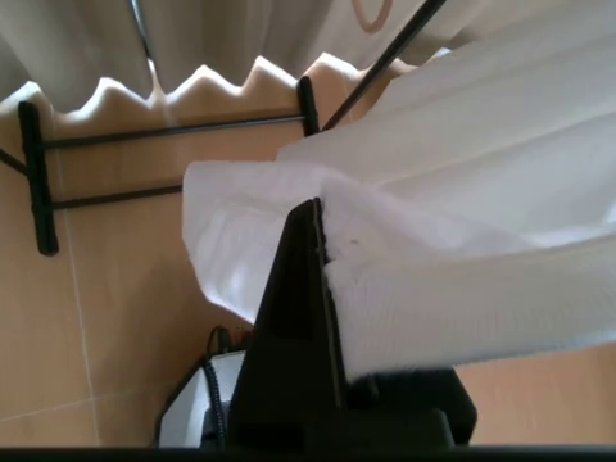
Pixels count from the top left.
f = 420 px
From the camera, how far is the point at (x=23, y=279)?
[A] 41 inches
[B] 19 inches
A
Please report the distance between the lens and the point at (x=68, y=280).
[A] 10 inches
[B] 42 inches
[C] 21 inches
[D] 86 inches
B
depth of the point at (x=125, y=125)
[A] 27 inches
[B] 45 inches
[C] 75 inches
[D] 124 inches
B
